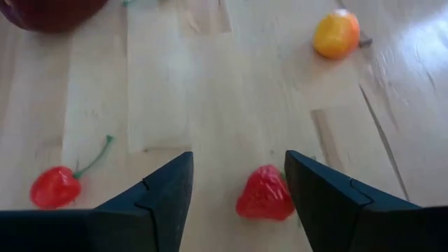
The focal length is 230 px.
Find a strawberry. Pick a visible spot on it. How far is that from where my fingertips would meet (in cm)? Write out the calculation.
Where the fingertips would meet: at (245, 163), depth ≈ 10.9 cm
Strawberry: at (266, 194), depth ≈ 12.2 cm
Forward = object depth - fingertip depth = 12.2 - 10.9 = 1.3 cm
Right of the fingertips ≈ 1.3 cm
Down from the fingertips ≈ 1.9 cm
Distance = sqrt(forward^2 + right^2 + down^2) = sqrt(1.3^2 + 1.3^2 + 1.9^2) = 2.6 cm
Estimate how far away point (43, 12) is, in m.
0.159
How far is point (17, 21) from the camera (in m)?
0.161
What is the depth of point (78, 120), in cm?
16.3
